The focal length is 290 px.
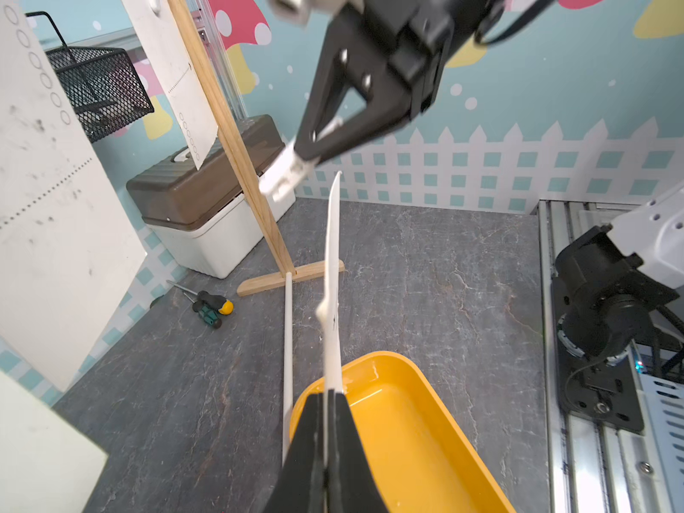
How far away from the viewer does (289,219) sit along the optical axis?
2.466 feet

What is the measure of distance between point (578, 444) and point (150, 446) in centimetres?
53.1

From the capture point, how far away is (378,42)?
171 millimetres

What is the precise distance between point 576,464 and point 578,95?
1.638ft

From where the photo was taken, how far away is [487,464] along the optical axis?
326 mm

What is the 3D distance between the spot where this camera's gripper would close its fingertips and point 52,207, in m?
0.16

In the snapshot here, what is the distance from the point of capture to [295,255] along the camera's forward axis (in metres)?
0.64

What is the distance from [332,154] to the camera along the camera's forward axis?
20.0 cm

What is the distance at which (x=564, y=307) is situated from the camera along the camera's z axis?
1.422ft

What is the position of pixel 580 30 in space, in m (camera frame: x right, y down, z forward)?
(0.350, -0.313, 0.439)

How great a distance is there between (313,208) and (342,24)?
23.72 inches

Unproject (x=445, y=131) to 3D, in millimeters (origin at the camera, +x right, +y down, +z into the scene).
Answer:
(211, -241, 600)

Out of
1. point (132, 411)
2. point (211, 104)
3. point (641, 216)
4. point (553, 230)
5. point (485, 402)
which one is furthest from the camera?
point (553, 230)

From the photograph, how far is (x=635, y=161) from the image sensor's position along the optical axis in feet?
1.70

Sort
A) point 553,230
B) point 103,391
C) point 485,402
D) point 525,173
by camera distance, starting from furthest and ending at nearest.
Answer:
point 525,173
point 553,230
point 103,391
point 485,402

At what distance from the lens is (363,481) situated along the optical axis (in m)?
0.06

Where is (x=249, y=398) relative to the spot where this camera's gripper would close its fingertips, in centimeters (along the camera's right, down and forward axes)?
(-13.1, 14.8, 32.4)

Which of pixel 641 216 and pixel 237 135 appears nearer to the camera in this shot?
pixel 641 216

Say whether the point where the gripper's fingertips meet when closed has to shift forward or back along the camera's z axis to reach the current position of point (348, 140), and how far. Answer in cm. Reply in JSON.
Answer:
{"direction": "forward", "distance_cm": 9.7}

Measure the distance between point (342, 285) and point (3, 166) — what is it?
46.7cm

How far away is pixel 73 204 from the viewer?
14.7 cm

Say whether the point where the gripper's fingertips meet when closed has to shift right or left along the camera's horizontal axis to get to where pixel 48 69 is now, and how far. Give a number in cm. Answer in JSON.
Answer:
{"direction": "left", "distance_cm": 14.9}

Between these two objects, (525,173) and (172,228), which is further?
(525,173)

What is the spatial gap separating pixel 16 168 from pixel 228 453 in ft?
1.23

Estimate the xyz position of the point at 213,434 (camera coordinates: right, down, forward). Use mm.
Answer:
(-180, 231, 392)

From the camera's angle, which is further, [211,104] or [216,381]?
[216,381]

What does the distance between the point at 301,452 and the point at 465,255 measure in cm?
54.0
